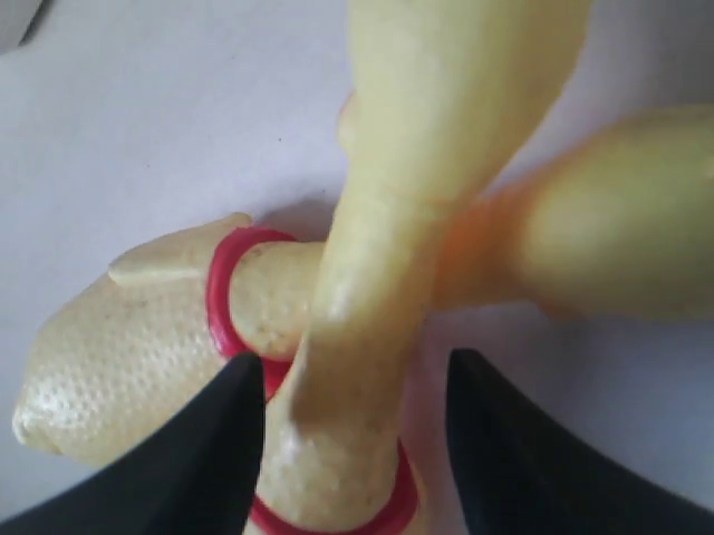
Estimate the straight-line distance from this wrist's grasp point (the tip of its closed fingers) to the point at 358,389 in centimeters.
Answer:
0.1

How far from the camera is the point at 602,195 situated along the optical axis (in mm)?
95

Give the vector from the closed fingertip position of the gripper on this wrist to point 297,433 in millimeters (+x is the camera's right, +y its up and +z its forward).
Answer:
(-13, -11, 6)

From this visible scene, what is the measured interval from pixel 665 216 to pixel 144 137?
23.7cm

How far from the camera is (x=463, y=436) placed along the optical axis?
4.05 inches

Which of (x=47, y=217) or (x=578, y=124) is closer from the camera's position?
(x=578, y=124)

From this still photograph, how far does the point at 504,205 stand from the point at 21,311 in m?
0.426

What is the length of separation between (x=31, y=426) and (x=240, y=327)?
112mm

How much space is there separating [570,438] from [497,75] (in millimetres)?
54

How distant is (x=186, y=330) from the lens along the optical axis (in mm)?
171

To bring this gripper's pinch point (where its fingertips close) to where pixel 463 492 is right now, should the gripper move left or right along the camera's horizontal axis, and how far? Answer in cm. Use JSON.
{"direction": "right", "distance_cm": 2.1}

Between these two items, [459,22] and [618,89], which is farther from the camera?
[618,89]

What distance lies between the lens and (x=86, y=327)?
0.639ft

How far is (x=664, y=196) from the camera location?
8.9 centimetres

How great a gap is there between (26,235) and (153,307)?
26.0 centimetres

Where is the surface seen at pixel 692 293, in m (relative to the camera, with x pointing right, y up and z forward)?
(0.057, -0.008, 0.094)

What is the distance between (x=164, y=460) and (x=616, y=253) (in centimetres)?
7.9

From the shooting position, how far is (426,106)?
0.286 feet

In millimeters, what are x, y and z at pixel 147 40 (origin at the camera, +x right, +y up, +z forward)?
(-92, 90, 246)

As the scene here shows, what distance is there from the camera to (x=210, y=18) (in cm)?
21.8

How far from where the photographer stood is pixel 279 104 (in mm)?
206

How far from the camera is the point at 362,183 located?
10.7 cm

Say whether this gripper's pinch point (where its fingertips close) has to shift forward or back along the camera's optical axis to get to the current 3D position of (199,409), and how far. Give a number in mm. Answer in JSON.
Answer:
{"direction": "back", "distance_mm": 29}

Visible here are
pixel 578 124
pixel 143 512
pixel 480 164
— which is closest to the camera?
pixel 143 512

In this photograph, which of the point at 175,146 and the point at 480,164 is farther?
the point at 175,146

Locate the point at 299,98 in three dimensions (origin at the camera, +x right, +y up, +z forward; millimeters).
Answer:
(-20, 53, 200)

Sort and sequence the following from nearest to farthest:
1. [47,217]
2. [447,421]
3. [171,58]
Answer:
[447,421], [171,58], [47,217]
